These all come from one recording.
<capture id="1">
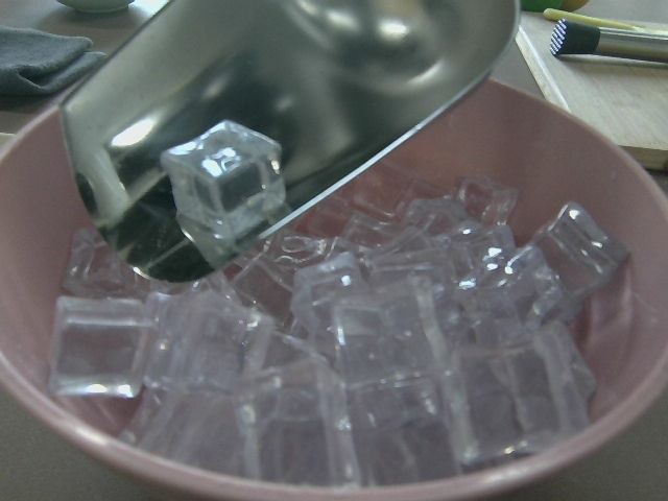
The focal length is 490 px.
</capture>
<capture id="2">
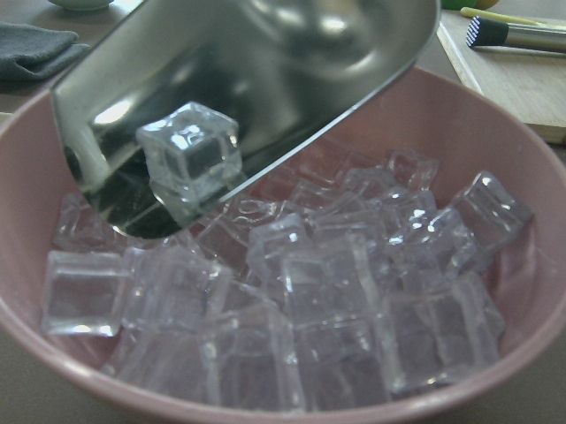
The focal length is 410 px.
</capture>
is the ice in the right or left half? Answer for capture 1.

left

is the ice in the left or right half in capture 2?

left

